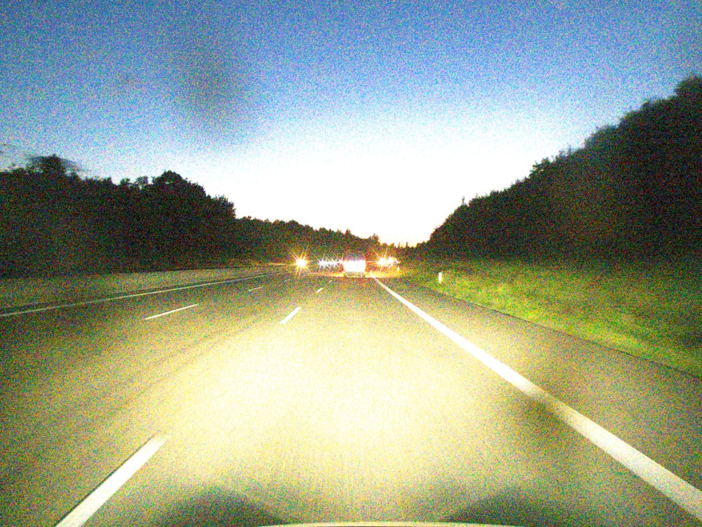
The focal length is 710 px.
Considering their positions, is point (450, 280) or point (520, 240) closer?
point (450, 280)

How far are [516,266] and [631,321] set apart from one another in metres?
24.4

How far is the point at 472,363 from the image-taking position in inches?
428

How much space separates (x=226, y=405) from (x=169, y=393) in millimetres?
946

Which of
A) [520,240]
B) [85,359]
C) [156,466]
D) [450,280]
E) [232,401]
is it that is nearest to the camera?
[156,466]

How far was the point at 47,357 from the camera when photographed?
10785 millimetres

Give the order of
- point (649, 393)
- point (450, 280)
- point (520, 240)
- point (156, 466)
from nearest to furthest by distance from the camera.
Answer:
point (156, 466) < point (649, 393) < point (450, 280) < point (520, 240)

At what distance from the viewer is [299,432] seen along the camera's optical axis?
6.33 metres

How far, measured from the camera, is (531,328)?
17.1 meters

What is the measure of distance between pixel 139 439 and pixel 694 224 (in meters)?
23.5

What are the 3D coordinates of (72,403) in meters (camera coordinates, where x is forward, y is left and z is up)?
(7.44, 2.91, -1.40)

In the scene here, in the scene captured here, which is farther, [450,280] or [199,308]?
[450,280]

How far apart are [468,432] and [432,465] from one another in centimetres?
112

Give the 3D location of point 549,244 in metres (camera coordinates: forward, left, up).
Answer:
(41.38, -11.67, 1.06)

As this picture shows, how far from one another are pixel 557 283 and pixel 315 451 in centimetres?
2605

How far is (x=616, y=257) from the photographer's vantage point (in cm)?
2665

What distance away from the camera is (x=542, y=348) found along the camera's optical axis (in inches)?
517

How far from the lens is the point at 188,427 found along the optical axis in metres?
6.46

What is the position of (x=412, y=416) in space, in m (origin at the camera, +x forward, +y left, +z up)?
(7.03, -0.61, -1.45)

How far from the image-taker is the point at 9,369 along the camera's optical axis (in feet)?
31.3

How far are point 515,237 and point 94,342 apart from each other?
44948 millimetres

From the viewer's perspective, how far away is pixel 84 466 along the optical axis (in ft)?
17.1

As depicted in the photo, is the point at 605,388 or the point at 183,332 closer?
the point at 605,388
